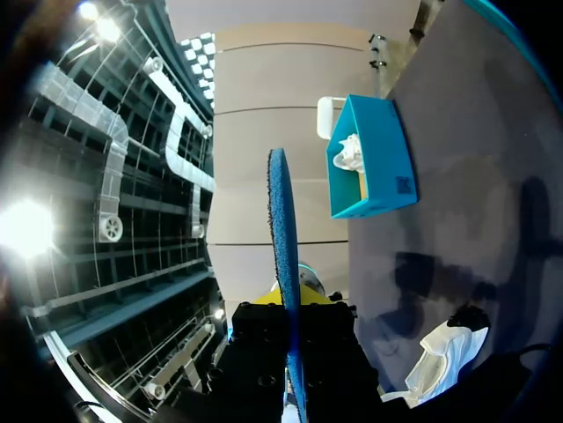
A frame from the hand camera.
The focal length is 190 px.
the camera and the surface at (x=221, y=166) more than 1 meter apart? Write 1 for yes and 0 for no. 1
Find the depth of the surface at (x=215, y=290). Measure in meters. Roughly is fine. The surface at (x=215, y=290) sits about 5.6 meters away.
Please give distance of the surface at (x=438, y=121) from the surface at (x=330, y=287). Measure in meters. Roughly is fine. About 1.8 meters apart.
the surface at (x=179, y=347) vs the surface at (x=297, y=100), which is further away My answer is the surface at (x=179, y=347).
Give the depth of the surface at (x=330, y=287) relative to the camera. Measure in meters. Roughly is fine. Close to 1.8 meters.
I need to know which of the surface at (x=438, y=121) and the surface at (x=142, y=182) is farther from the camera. the surface at (x=142, y=182)
